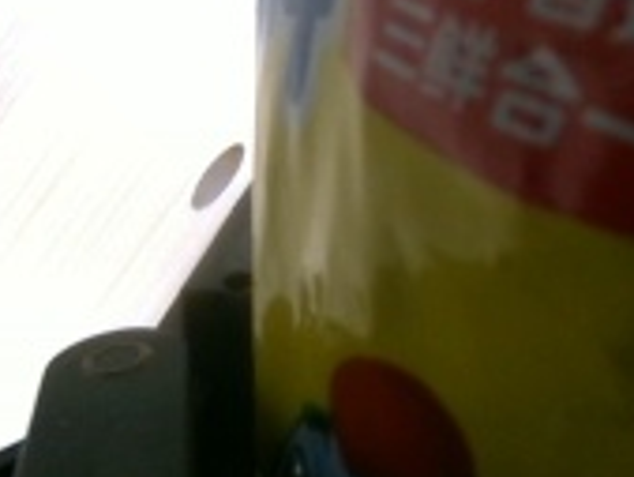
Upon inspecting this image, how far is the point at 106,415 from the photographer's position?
0.079 meters

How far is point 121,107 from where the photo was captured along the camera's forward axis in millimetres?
381

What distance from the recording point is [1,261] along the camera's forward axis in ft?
1.255

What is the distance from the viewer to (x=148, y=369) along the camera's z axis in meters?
0.086

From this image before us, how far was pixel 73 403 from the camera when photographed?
81 mm

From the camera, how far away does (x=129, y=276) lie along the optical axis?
0.517 m

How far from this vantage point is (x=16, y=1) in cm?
27.9
